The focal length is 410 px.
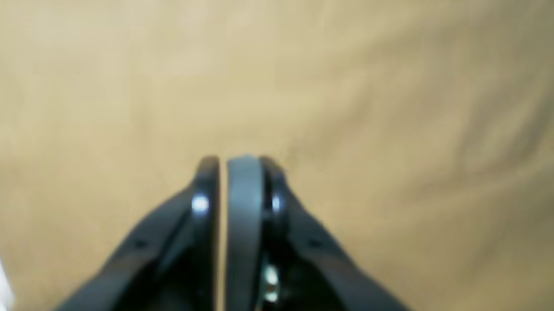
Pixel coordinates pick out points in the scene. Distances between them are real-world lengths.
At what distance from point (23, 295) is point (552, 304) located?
268 millimetres

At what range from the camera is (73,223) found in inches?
7.60

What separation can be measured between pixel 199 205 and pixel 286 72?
14.1 cm

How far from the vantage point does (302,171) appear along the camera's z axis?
0.216m

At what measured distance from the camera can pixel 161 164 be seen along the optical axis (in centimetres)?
20.5

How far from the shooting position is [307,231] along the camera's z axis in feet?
0.305

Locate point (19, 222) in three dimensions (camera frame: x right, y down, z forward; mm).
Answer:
(-127, 33, 188)

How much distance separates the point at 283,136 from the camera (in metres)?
0.217

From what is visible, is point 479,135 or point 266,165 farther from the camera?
point 479,135

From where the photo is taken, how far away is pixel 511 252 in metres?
0.222

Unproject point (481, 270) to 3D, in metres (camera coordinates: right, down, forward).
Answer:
(0.105, 0.060, 0.218)

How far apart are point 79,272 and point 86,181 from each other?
45mm

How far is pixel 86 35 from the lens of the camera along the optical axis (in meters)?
0.203

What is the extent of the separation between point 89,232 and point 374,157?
5.92 inches

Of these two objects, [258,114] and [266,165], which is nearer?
[266,165]

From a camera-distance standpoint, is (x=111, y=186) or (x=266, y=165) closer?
(x=266, y=165)

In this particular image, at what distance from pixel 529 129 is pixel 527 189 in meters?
0.033

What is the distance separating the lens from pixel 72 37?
0.202 meters

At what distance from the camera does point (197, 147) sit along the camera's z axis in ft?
0.688

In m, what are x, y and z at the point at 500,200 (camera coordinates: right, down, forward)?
(0.116, 0.024, 0.227)

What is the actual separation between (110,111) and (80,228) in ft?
0.200
